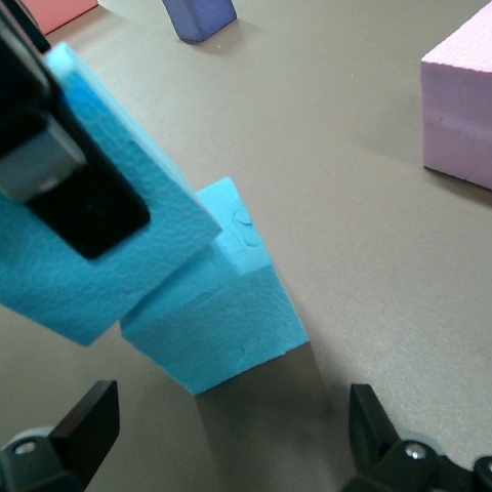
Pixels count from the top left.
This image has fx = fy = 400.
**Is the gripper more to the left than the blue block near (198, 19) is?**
No

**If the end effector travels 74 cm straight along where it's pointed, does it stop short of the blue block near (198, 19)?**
No

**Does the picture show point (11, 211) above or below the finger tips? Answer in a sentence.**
In the picture, point (11, 211) is above the finger tips.

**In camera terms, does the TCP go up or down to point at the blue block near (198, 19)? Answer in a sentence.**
To line up on the blue block near (198, 19), the camera view shows the gripper should go up.

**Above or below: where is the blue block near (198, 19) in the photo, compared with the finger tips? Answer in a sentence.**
The blue block near (198, 19) appears above the finger tips in the photo.

